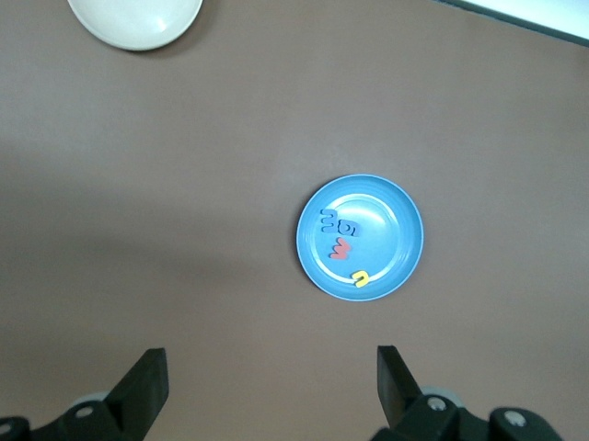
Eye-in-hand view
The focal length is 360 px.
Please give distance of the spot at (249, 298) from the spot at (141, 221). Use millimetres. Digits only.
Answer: 207
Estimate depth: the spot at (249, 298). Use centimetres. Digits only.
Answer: 57
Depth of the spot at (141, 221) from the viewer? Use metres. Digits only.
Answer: 0.55
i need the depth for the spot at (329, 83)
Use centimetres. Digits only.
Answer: 55
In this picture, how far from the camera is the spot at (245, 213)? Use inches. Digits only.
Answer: 22
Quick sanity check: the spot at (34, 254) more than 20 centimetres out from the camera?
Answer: yes
